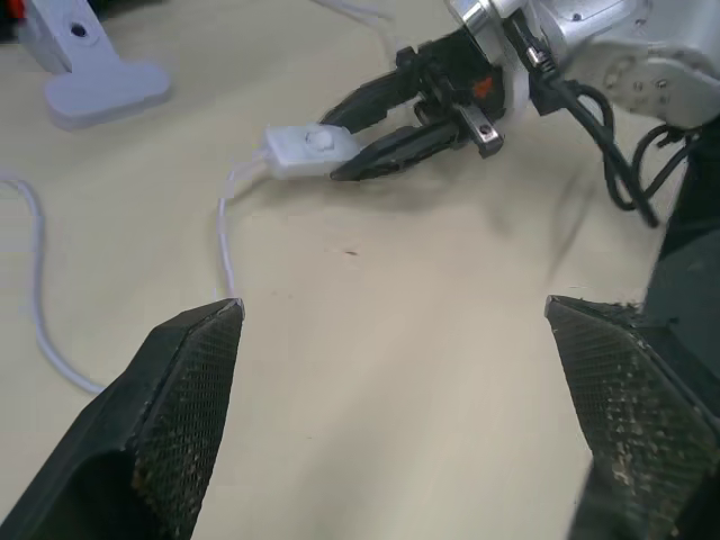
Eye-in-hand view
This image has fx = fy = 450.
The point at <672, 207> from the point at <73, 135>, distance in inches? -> approximately 16.3 inches
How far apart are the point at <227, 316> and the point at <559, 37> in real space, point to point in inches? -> approximately 9.1 inches
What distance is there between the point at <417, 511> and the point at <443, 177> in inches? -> approximately 8.2 inches
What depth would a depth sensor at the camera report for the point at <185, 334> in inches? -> approximately 3.0 inches
